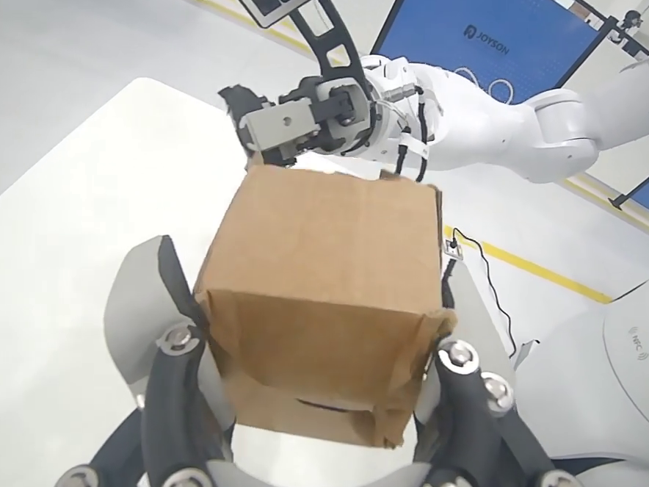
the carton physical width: 2.8 inches
